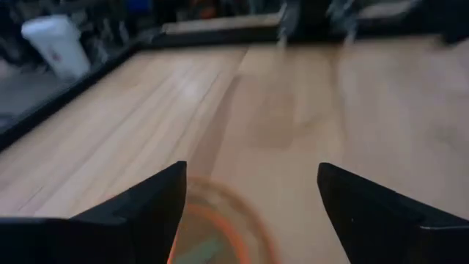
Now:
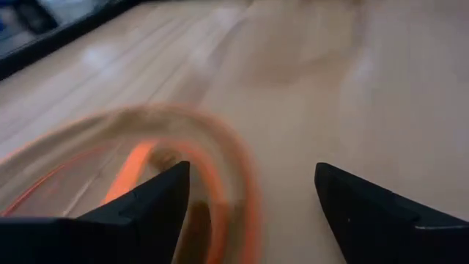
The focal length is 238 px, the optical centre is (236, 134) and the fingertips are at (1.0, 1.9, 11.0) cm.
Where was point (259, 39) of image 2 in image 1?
[256, 98]
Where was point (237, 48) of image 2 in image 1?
[237, 107]
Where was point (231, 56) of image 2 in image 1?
[233, 117]
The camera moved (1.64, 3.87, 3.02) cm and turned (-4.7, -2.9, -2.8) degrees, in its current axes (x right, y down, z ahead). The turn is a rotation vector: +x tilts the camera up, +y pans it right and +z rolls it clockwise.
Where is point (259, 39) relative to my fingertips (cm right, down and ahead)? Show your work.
Match in image 1: (256, 98)
Lens distortion: small
Corrected for the turn = (256, 98) rotated by (4.7, 2.9, 2.8) degrees = (271, 79)
Parallax in y = 79 − 39 = 40 px
Pixels from centre = 79 − 134 = -55 px
Depth = (focal length × move down − pixels from centre × move ahead) ÷ parallax = (238 × 3.87 − (-55) × 3.02) ÷ 40 = (921.06 − (-166.1)) ÷ 40 = 1087.16 ÷ 40 = 27.2 cm
Right of the camera = (x − centre x) × depth ÷ focal length = (259 − 236) × 27.2 ÷ 238 = 2.6 cm
Down from the camera = (y − centre y) × depth ÷ focal length = (39 − 134) × 27.2 ÷ 238 = -10.9 cm
From the fingertips = (right, down, depth) − fingertips = (2.6, -10.9, 27.2) − (1.0, 1.9, 11.0) = (1.6, -12.8, 16.2) cm
Is that point where the fingertips would close? no
